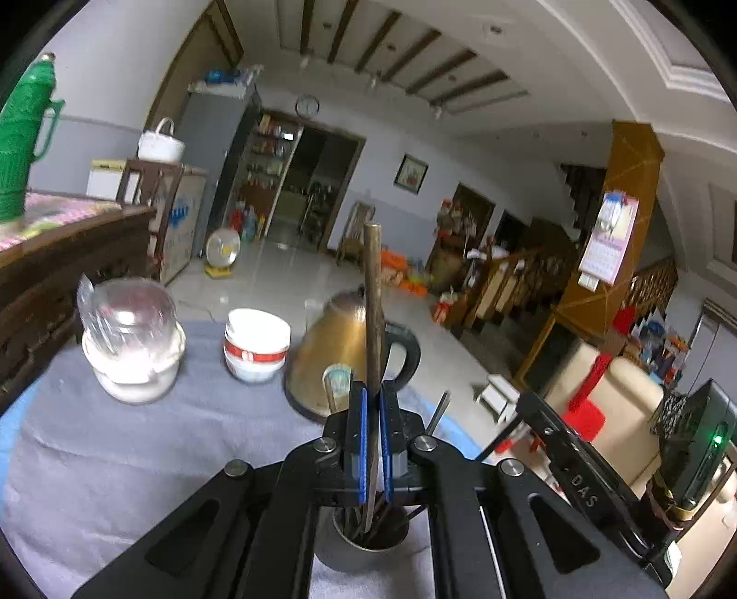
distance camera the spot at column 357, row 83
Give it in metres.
Close to 2.993 m.
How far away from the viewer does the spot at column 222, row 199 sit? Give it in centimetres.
The spot at column 222, row 199 sits about 251.5 cm away.
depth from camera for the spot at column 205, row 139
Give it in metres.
The camera is 1.876 m from the spot at column 205, row 139.
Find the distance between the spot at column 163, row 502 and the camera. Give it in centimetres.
About 20.4 cm from the camera.
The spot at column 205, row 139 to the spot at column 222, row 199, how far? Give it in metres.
Approximately 0.739 m.
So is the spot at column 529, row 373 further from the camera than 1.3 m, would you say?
yes
